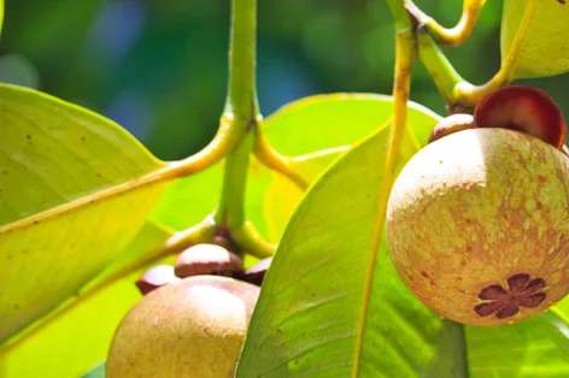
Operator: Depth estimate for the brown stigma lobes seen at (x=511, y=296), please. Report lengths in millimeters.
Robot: Roughly 403 millimeters.
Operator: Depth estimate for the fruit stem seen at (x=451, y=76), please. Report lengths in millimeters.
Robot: Roughly 444 millimeters.
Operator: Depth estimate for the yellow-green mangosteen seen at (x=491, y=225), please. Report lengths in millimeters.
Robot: Roughly 391 millimeters.
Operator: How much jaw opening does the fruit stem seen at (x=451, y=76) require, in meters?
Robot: It's about 0.008 meters across.
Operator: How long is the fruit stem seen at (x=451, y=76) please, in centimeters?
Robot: About 2.4 centimeters.
